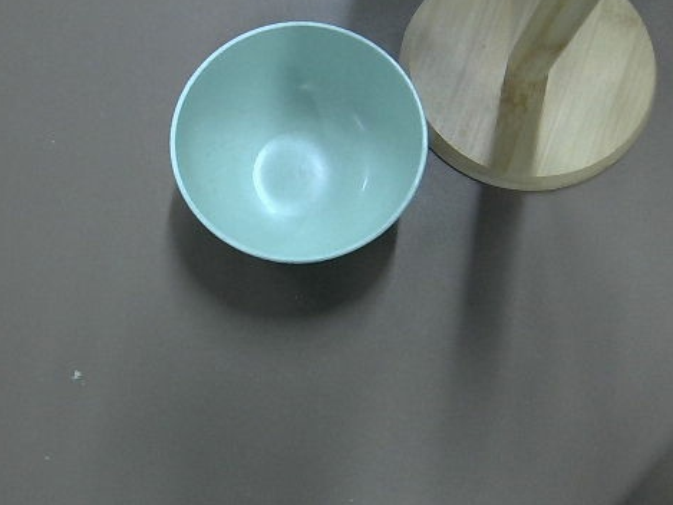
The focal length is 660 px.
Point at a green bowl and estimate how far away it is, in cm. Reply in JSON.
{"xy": [300, 128], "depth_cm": 39.3}
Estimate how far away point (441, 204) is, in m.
0.389
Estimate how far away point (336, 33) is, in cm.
35.6
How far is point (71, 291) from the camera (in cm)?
39.4
